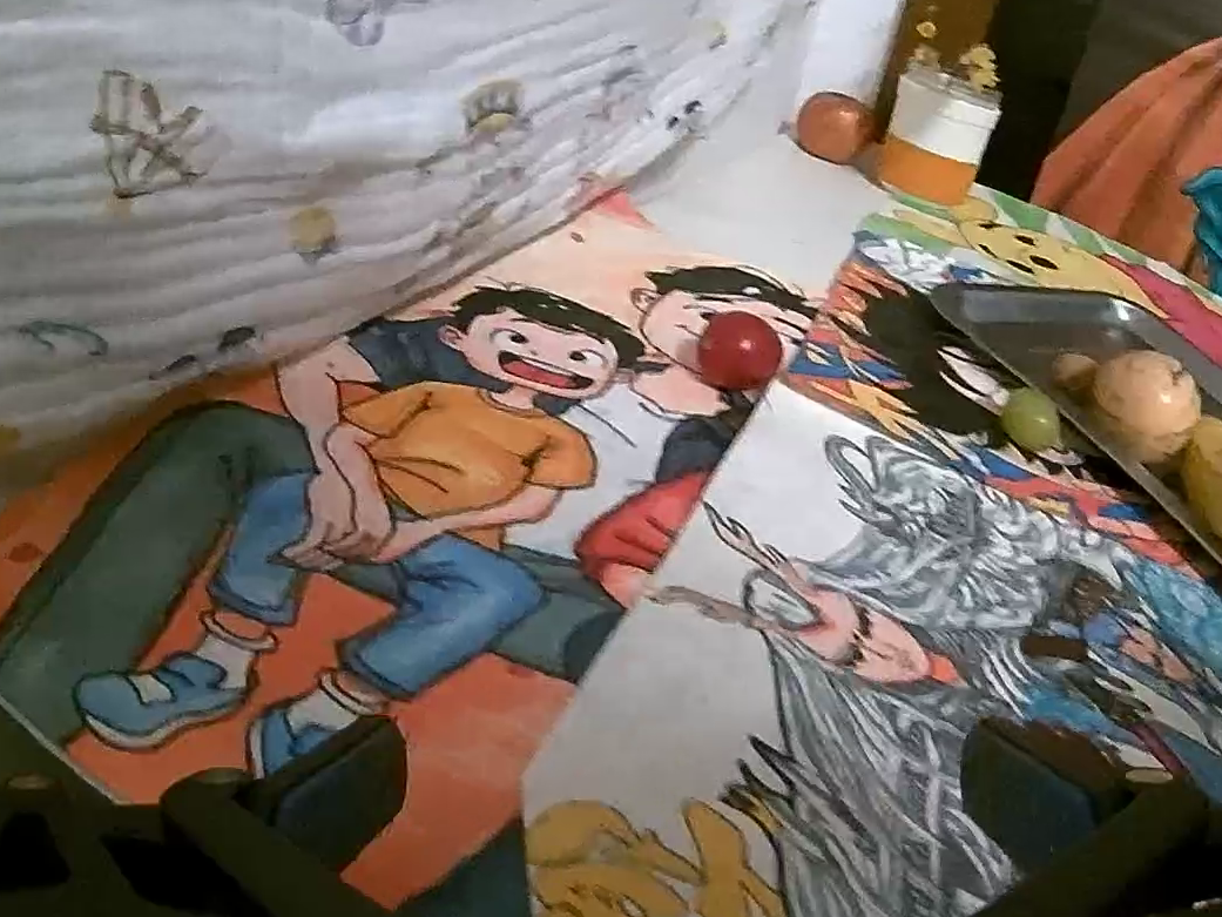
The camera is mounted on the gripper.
Determine whether the small round red fruit at (741, 349) is narrower than 1 cm. No
distance from camera to the hanging printed white cloth at (207, 53), in cm? 15.4 cm
how far the small round green fruit at (1031, 417) from the hanging printed white cloth at (207, 53)
Report lengths in cm. 32.3 cm
Q: distance between the small round red fruit at (741, 349) and the picture-covered bench at (676, 734), in cm? 16.9 cm
Of the two, the picture-covered bench at (676, 734) and the small round green fruit at (1031, 417), which one is farther back? The small round green fruit
